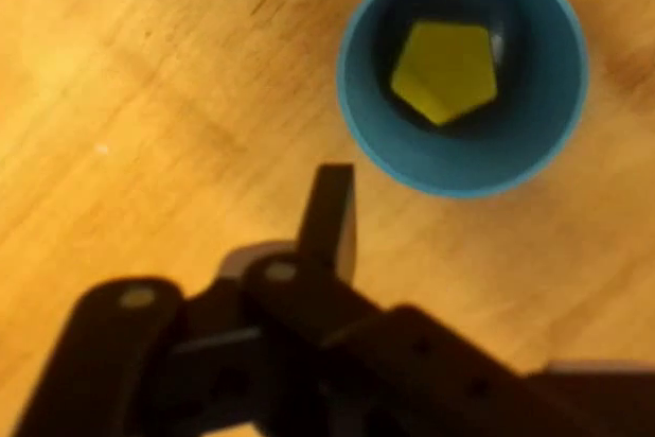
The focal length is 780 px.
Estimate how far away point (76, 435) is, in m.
0.08
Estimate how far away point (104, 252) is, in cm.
33.9
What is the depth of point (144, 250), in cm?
33.9
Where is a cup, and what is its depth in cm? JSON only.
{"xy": [537, 104], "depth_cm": 27.2}
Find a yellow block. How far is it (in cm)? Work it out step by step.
Location: (446, 71)
Edge pixels: (441, 126), (447, 22)
Apparent span = √((447 − 441)² + (126 − 22)²) = 104 px
Actual span ≈ 4.0 cm
Depth = focal length × actual span / apparent span = 780 × 4.0 / 104 = 30.0 cm
